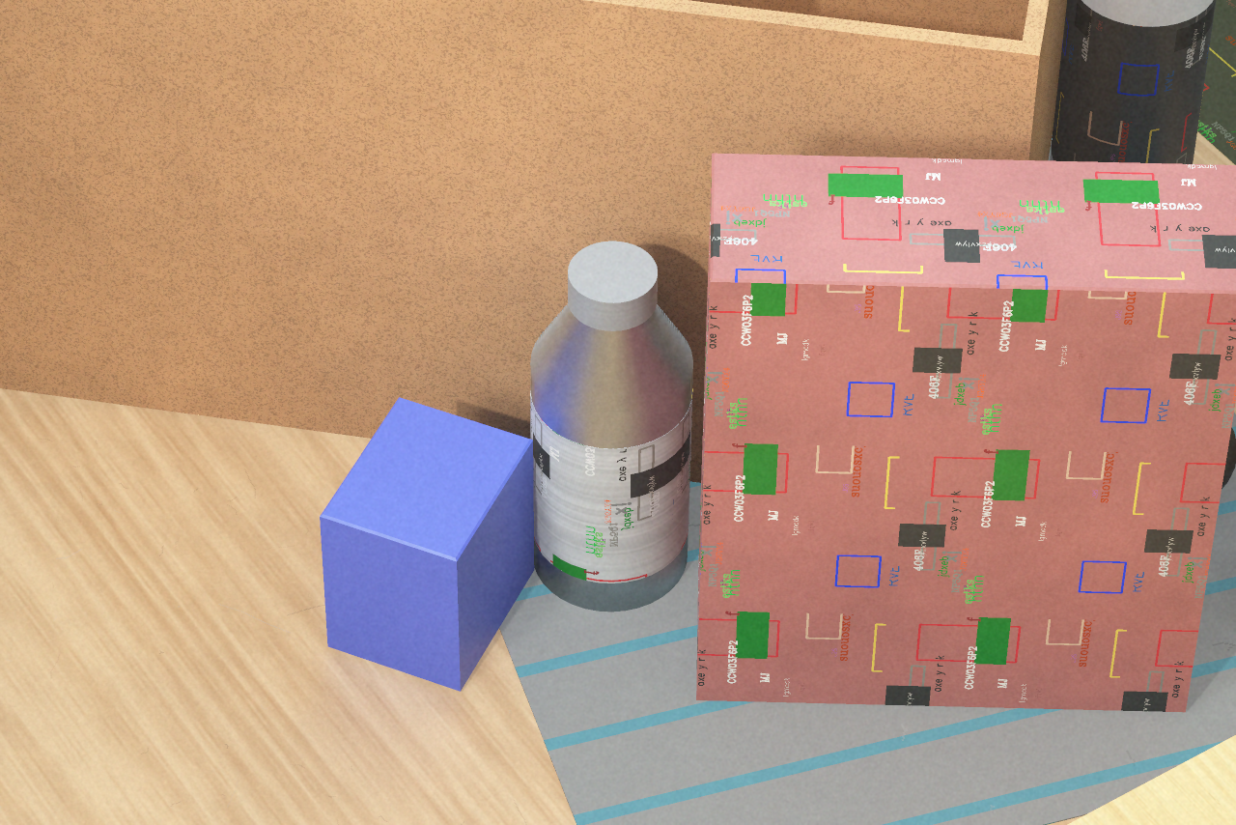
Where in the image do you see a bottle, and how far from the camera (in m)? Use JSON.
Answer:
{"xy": [611, 437], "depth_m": 1.407}

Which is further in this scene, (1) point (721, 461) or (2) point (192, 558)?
(2) point (192, 558)

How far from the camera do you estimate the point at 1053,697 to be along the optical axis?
1.435 m

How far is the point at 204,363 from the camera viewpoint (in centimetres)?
151.7

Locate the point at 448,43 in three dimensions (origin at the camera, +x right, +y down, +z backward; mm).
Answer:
(-56, -122, -1387)

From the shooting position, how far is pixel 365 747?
1.427 m

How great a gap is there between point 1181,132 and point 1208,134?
141.6 centimetres

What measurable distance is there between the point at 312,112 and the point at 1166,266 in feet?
0.997

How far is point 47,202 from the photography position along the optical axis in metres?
1.473

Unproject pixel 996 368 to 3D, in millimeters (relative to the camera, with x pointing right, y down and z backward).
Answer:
(120, -14, -1323)

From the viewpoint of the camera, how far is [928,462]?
4.441 ft

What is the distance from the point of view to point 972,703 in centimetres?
143.8

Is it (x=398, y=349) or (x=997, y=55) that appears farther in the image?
(x=398, y=349)

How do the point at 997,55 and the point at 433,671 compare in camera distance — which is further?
the point at 433,671

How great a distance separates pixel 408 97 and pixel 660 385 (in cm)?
12.9

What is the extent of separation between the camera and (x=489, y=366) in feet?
4.893

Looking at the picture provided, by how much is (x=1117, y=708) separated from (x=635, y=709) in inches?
6.53

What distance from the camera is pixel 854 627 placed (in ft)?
4.632
